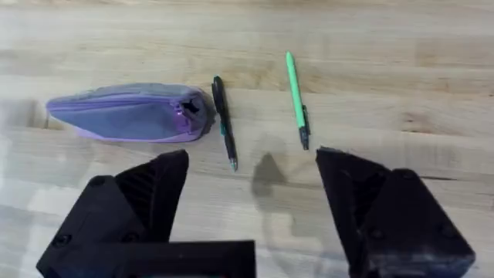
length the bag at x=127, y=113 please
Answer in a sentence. Based on the photo, the length of the bag at x=127, y=113 is estimated at 8.8in.
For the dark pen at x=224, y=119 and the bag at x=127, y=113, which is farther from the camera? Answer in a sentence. Of the pair the dark pen at x=224, y=119 and the bag at x=127, y=113, the one farther out is the dark pen.
